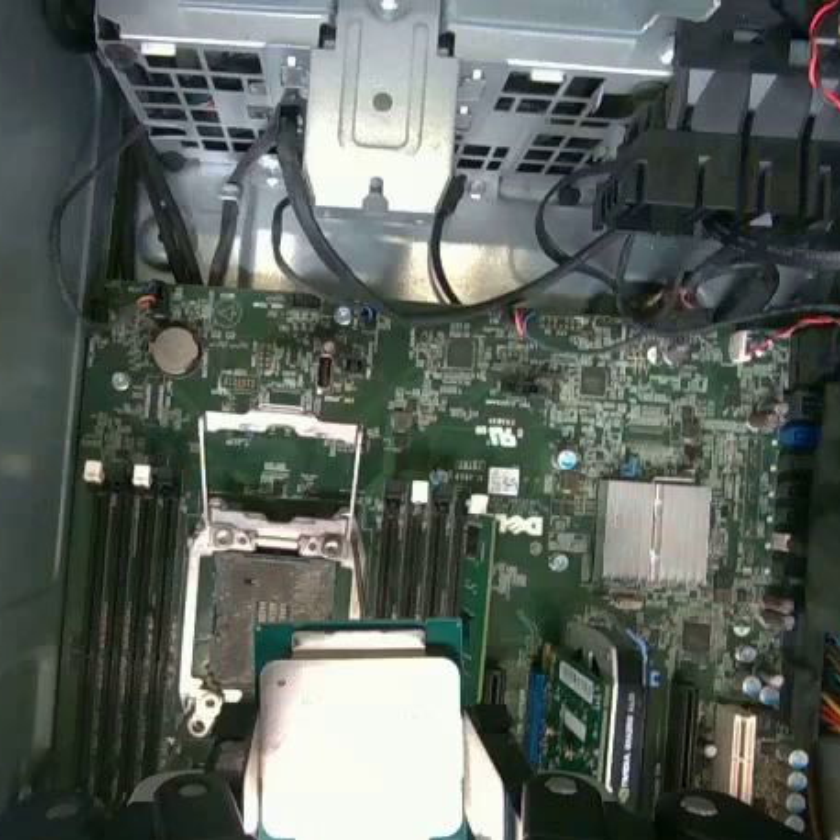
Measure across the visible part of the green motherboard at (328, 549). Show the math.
Real size ≈ 30.2 cm
Edge pixels: (70, 539), (770, 567)
Size in the image = √((770 - 70)² + (567 - 539)²) = 701 px
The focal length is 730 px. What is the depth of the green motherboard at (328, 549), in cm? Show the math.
Distance = focal length × real size / size in the image = 730 × 30.2 / 701 = 31.4 cm
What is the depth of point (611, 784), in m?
0.239
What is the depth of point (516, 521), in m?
0.312
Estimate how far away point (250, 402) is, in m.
0.317
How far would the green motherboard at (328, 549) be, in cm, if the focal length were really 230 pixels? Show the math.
Distance = focal length × real size / size in the image = 230 × 30.2 / 701 = 9.9 cm
